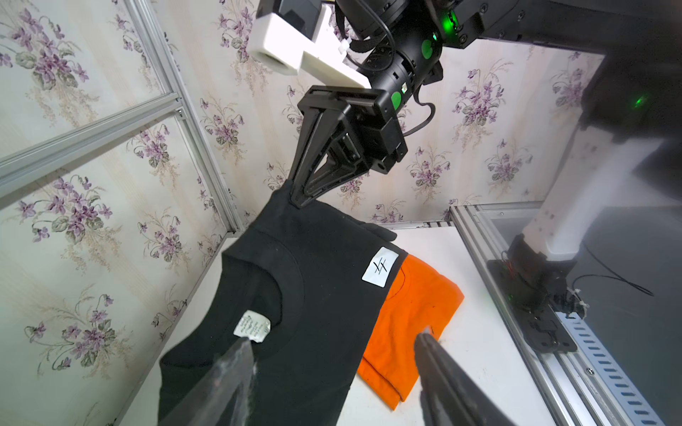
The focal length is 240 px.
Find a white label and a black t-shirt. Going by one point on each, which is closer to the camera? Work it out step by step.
White label: at (380, 265), depth ≈ 22.7 cm
Black t-shirt: at (297, 262), depth ≈ 18.8 cm
Comparison: 18.8 < 22.7
Closer: black t-shirt
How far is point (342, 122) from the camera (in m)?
0.18
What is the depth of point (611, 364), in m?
0.41
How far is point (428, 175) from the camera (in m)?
0.72
